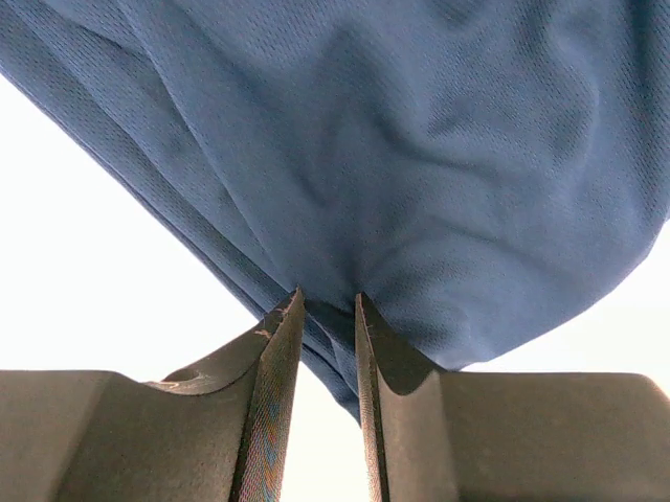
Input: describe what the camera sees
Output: Two dark gripper fingers are at a piece of blue fabric with soft folds, set against a plain white background.
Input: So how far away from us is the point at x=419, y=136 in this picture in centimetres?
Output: 12.7
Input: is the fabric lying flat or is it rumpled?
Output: It's rumpled, with soft folds and creases.
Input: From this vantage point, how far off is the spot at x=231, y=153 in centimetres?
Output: 12.3
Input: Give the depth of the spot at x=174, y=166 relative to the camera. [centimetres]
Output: 12.7
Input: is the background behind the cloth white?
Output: Yes, it's a plain white background.
